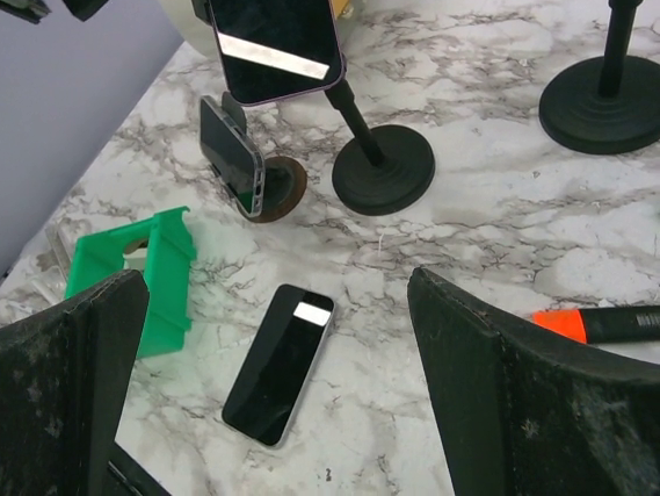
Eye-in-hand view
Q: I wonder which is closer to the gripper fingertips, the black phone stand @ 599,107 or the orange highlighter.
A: closer: the orange highlighter
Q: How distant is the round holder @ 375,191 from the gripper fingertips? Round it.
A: Around 34 centimetres to the round holder @ 375,191.
